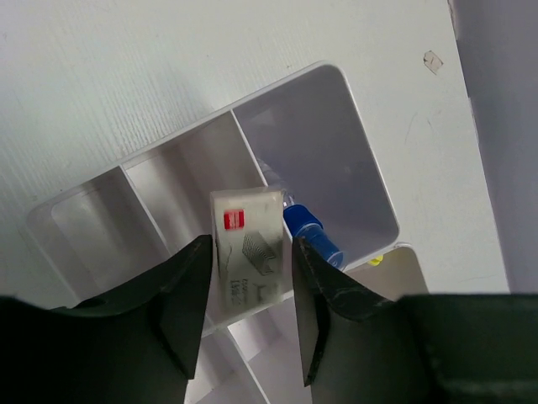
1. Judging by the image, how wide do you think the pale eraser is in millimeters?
27
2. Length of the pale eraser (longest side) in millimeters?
50
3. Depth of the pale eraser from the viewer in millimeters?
132
